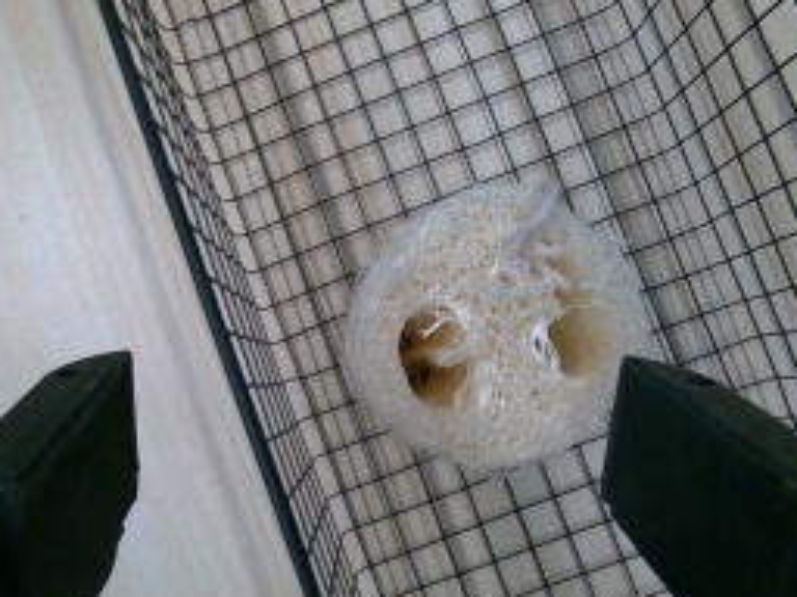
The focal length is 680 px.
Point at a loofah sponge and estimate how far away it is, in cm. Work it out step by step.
Position in the image: (496, 321)
Opposite edges: (357, 387), (631, 270)
Span in pixels = sqrt((631 - 357)^2 + (387 - 270)^2) = 298 px
Physical span: about 6.2 cm
Distance = focal length * physical span / span in pixels = 680 * 6.2 / 298 = 14.1 cm
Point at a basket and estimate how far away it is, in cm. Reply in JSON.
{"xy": [347, 91], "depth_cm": 23.1}
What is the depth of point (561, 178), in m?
0.22
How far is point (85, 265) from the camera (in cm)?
23.8
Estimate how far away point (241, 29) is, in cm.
23.6
